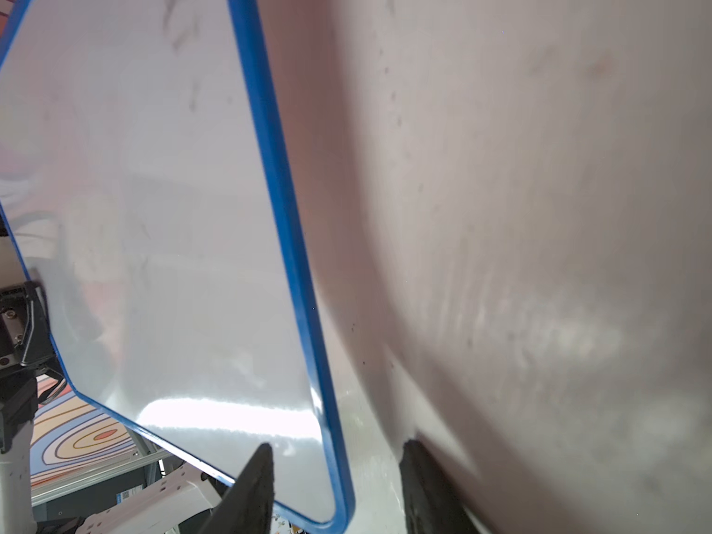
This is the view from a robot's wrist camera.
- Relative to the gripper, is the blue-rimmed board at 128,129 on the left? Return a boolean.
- True
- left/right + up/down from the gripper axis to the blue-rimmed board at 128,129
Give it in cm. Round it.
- 7cm left, then 8cm up
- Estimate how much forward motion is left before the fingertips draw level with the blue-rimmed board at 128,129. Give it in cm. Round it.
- 5cm
